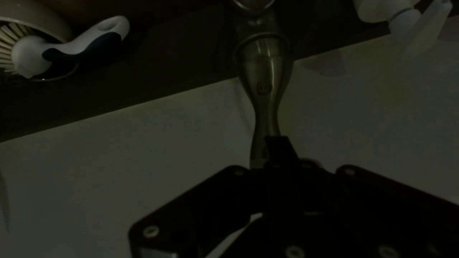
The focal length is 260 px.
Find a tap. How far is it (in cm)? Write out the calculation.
Pixel: (262, 56)
Edge pixels: (241, 84), (290, 77)
Size in the image = √((290 - 241)² + (84 - 77)²) = 49 px
True size ≈ 4.0 cm
Depth = focal length · true size / size in the image = 260 · 4.0 / 49 = 21.2 cm
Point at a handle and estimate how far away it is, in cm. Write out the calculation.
Pixel: (101, 38)
Edge pixels: (48, 60), (129, 26)
Size in the image = √((129 - 48)² + (60 - 26)²) = 88 px
True size ≈ 10.7 cm
Depth = focal length · true size / size in the image = 260 · 10.7 / 88 = 31.6 cm
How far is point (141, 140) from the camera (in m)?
0.359
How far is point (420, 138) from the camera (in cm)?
27.8
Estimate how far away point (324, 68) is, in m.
0.316
